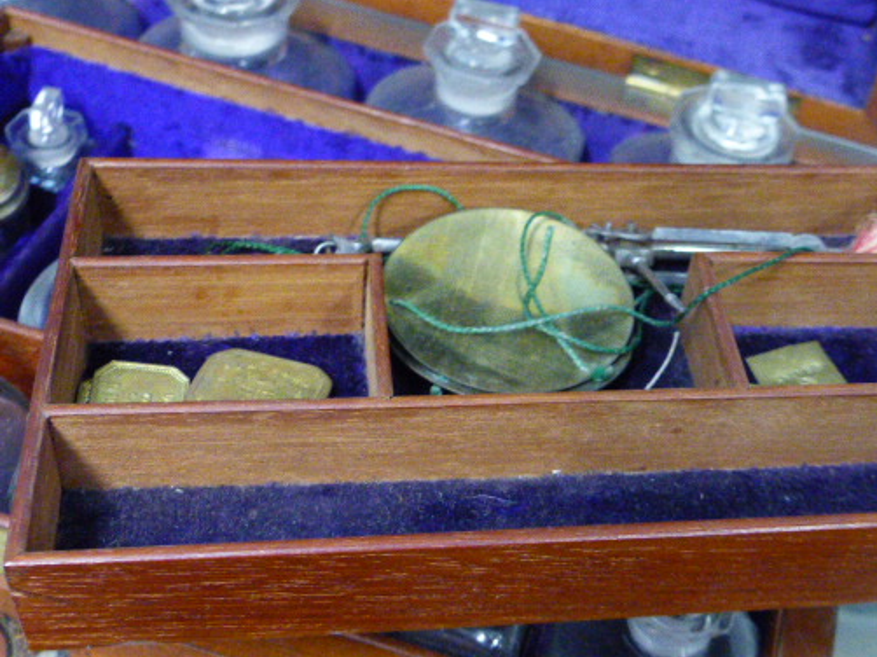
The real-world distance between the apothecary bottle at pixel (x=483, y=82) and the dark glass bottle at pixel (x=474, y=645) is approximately 15.8 centimetres.
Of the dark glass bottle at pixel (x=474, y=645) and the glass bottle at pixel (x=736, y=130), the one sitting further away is the glass bottle.
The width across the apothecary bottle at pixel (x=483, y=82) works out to 4.8 centimetres.
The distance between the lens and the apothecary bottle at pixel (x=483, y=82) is 46.4 centimetres.
